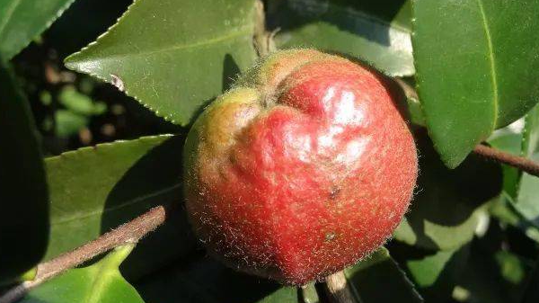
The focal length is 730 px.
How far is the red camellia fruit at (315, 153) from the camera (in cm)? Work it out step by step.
Endpoints: (300, 49), (300, 285)
Actual span ≈ 3.1 cm
Apparent span = 285 - 49 = 236 px
Depth = focal length · actual span / apparent span = 730 · 3.1 / 236 = 9.6 cm
